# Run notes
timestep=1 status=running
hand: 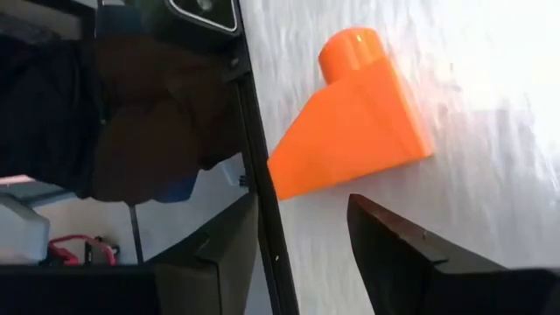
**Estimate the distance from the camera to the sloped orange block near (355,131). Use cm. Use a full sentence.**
From where the picture was taken, the sloped orange block near (355,131) is about 10.4 cm away.

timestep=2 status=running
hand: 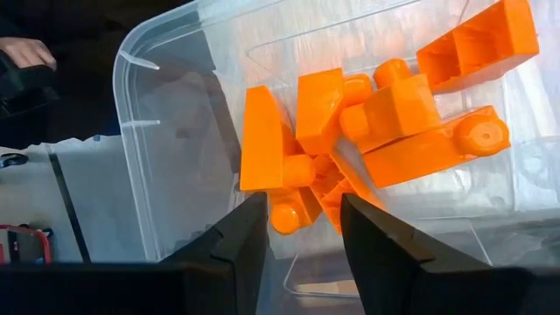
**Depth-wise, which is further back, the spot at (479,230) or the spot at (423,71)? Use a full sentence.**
Of the spot at (479,230) and the spot at (423,71), the more distant from the viewpoint is the spot at (479,230).

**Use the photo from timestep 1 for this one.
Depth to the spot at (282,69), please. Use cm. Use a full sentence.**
The spot at (282,69) lies at roughly 15.8 cm from the camera.

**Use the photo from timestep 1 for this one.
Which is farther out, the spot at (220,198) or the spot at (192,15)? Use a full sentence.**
Of the two, the spot at (220,198) and the spot at (192,15), the farther is the spot at (220,198).

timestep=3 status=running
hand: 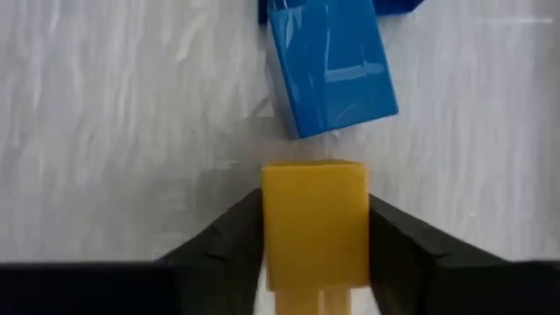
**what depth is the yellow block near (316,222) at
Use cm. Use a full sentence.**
The estimated depth of the yellow block near (316,222) from the camera is 8.2 cm.

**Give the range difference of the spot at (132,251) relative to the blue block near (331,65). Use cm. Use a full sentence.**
The spot at (132,251) sits deeper in the scene than the blue block near (331,65), by 2.9 cm.

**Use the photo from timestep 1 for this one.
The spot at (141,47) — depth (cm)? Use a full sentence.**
From where the picture was taken, the spot at (141,47) is about 59.9 cm away.

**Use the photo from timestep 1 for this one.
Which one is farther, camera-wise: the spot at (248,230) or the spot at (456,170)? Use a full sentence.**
Comparing how far the spot at (248,230) and the spot at (456,170) are from the camera, the farther is the spot at (456,170).

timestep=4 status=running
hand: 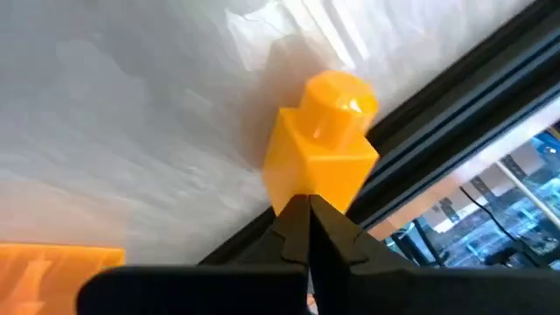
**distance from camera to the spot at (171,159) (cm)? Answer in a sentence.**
The distance between the camera and the spot at (171,159) comes out to 11.0 cm.

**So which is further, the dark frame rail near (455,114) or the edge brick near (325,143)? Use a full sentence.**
Of the dark frame rail near (455,114) and the edge brick near (325,143), the one sitting further away is the dark frame rail.

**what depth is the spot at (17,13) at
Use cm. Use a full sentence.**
The range from the camera to the spot at (17,13) is 6.5 cm.

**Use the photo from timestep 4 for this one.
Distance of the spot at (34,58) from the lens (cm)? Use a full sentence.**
The camera is separated from the spot at (34,58) by 7.2 cm.

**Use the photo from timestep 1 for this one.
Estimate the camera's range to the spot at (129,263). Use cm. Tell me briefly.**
The camera depth at the spot at (129,263) is 168.9 cm.

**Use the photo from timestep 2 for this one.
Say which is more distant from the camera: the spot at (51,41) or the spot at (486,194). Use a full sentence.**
Between the spot at (51,41) and the spot at (486,194), the more distant from the lens is the spot at (51,41).

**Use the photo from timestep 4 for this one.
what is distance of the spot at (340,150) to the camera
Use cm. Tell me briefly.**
The spot at (340,150) is at a depth of 10.2 cm.

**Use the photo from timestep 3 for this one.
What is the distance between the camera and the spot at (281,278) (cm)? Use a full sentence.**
The camera is separated from the spot at (281,278) by 8.2 cm.

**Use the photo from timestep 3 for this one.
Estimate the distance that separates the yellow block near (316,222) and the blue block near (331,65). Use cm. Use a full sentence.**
The distance separating the yellow block near (316,222) and the blue block near (331,65) is roughly 4.7 cm.

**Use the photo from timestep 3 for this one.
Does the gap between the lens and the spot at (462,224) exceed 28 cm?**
No

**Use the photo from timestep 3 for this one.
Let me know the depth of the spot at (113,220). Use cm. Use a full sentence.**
Along the camera's viewing axis, the spot at (113,220) is 11.2 cm out.

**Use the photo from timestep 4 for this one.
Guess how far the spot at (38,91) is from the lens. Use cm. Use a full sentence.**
The camera sees the spot at (38,91) at a depth of 7.7 cm.

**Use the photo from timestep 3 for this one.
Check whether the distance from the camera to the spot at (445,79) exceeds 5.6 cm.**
Yes

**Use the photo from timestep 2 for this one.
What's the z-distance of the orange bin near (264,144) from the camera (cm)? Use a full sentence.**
The range from the camera to the orange bin near (264,144) is 22.2 cm.

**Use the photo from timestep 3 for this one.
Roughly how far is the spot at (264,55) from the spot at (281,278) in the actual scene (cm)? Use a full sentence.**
The distance of the spot at (264,55) from the spot at (281,278) is about 8.3 cm.

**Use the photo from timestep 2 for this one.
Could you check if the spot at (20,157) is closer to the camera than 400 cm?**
Yes

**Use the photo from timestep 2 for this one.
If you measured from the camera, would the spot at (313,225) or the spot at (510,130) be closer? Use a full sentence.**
Between the spot at (313,225) and the spot at (510,130), the one more in the foreground is the spot at (510,130).

